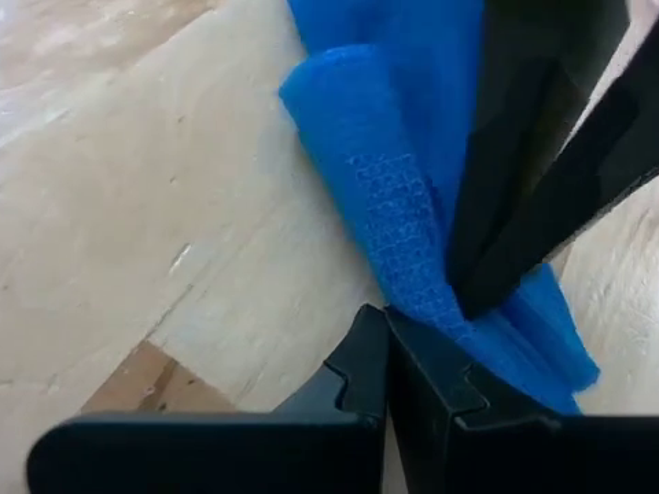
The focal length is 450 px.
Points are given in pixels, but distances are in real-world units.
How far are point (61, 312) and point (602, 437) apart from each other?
0.092 m

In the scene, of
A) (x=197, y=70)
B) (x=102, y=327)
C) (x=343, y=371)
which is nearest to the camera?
(x=343, y=371)

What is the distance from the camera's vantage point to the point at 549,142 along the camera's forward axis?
0.085 metres

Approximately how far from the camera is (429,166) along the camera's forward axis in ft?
0.322

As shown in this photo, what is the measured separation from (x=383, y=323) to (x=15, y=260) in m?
0.074

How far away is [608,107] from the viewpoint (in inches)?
2.70

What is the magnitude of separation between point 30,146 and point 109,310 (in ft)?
0.126

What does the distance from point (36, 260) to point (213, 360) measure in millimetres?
40

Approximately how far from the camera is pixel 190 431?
0.035 meters

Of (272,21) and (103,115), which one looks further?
(272,21)

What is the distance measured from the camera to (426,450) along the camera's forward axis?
0.071 m

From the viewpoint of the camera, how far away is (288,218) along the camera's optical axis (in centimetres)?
11.4

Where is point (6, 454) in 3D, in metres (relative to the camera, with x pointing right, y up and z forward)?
(-0.057, -0.036, 0.079)

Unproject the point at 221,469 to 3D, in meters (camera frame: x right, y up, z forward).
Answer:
(-0.008, -0.018, 0.035)

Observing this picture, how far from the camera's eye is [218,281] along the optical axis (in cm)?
10.3

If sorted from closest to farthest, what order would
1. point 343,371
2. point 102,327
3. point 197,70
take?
point 343,371 < point 102,327 < point 197,70

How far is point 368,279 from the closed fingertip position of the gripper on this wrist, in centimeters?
1.5

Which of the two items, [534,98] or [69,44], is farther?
[69,44]

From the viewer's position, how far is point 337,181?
0.099 metres

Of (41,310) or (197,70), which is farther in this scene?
(197,70)

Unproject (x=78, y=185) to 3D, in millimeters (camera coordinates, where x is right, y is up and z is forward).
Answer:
(-53, 13, 97)

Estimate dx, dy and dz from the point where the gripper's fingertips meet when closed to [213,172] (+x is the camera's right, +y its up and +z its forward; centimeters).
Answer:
(-4.3, 3.8, 0.1)

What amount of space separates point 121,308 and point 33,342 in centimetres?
1.6

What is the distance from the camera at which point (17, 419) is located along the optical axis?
3.20 inches

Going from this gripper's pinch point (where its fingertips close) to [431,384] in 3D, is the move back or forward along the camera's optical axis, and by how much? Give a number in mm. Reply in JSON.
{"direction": "back", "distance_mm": 42}

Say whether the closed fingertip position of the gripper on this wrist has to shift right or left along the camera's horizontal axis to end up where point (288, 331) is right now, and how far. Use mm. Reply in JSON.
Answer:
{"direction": "left", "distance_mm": 24}

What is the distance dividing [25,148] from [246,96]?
0.052 meters
